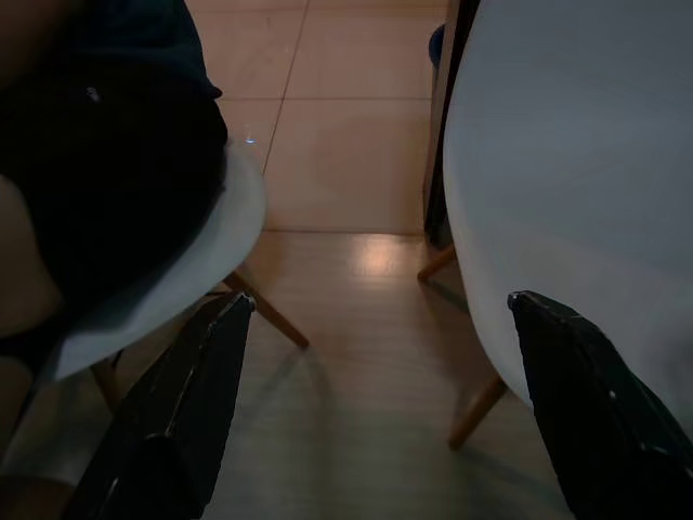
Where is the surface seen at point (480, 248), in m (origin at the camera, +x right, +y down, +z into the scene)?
(0.154, -0.013, 0.529)

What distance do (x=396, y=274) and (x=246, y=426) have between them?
1.471 feet

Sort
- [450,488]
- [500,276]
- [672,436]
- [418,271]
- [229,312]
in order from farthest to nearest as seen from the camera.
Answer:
[418,271] → [450,488] → [500,276] → [229,312] → [672,436]

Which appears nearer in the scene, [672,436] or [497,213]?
[672,436]

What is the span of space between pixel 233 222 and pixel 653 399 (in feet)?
1.81

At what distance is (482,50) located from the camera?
54.1 cm

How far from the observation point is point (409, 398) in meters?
0.86

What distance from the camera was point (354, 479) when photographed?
798 mm

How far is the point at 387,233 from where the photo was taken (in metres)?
1.08

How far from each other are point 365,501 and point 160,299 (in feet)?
1.73

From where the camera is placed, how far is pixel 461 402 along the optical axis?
85.2 centimetres

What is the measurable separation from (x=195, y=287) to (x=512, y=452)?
0.65 m

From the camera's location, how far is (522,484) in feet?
2.61

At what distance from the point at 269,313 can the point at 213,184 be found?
290 mm

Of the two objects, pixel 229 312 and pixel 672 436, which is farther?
pixel 229 312

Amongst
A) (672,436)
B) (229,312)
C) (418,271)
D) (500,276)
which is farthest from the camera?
(418,271)

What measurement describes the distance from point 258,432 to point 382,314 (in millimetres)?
342

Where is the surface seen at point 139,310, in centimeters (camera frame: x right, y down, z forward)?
(-24.7, 6.0, 51.5)

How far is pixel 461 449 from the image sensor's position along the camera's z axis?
81.7 cm

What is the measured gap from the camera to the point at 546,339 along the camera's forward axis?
9.3cm

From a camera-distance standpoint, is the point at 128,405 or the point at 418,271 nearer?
the point at 128,405

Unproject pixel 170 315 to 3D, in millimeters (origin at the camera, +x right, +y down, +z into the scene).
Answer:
(-210, 66, 515)

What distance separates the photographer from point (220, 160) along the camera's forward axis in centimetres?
58.6
